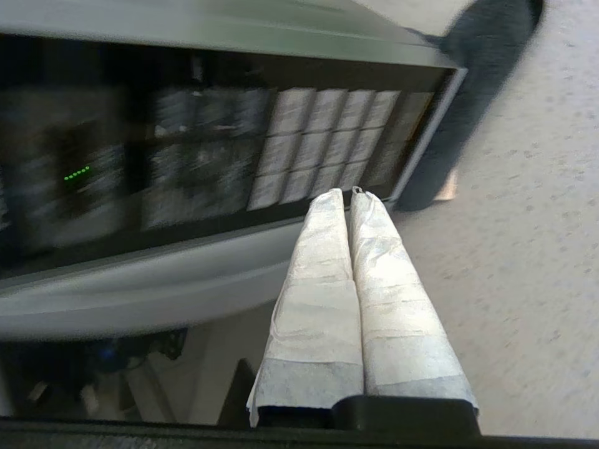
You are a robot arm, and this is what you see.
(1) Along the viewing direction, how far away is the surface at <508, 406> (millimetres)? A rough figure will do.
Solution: approx. 290mm
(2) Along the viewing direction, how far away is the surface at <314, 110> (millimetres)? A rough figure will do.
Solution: approx. 190mm
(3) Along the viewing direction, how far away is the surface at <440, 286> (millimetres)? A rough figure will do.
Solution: approx. 317mm
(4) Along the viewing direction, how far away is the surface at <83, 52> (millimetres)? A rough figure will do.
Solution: approx. 116mm
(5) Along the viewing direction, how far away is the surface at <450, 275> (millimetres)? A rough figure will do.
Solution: approx. 308mm
